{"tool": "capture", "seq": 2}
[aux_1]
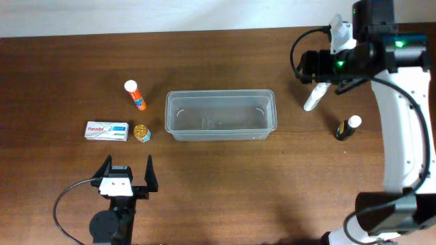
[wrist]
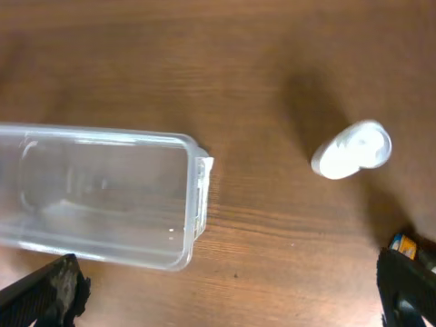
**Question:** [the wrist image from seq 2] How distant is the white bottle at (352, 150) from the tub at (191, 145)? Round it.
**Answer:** The vector from the tub at (191, 145) to the white bottle at (352, 150) has a length of 14 cm.

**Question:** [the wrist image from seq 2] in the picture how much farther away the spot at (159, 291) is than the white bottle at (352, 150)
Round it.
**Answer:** Relative to the white bottle at (352, 150), the spot at (159, 291) is further back by 16 cm.

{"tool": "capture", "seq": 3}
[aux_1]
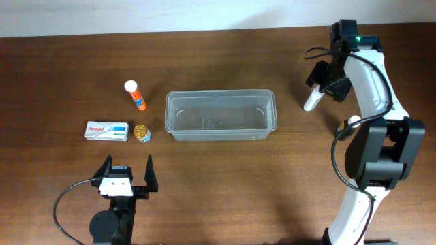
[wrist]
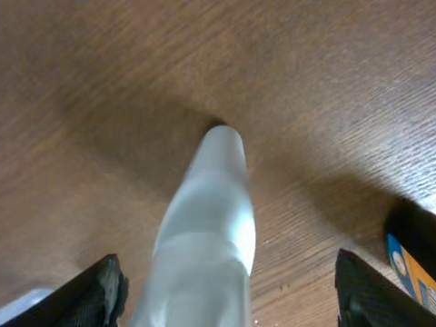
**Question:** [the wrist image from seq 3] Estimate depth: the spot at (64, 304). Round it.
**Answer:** From where the picture was taken, the spot at (64, 304) is about 7 cm away.

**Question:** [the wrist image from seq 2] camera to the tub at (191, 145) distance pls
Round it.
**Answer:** Measured from the camera, the tub at (191, 145) is 28 cm away.

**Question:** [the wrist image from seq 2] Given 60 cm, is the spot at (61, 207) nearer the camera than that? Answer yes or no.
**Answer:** Yes

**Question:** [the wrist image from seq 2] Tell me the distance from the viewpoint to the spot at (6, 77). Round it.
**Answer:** Along the camera's viewing axis, the spot at (6, 77) is 45 cm out.

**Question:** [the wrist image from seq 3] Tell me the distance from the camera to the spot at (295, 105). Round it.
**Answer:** The camera is separated from the spot at (295, 105) by 17 cm.

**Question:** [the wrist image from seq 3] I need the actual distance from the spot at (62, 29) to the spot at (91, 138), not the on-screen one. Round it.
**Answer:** The 3D distance between the spot at (62, 29) and the spot at (91, 138) comes to 6 cm.

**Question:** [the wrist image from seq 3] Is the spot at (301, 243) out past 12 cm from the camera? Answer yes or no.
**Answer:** Yes

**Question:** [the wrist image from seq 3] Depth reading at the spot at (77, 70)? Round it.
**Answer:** The depth of the spot at (77, 70) is 17 cm.

